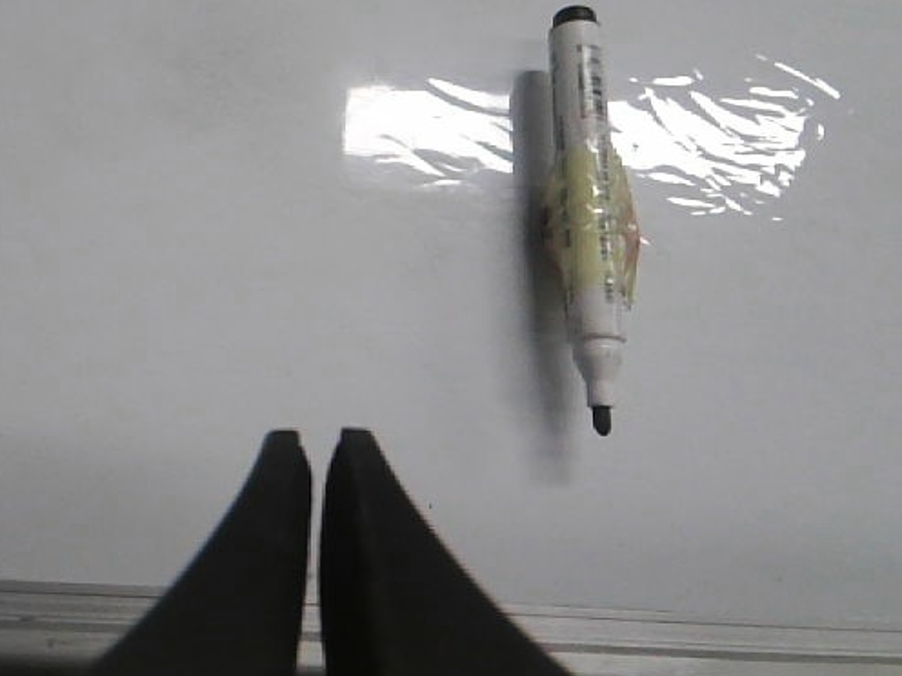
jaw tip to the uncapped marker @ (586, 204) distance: 16.9 cm
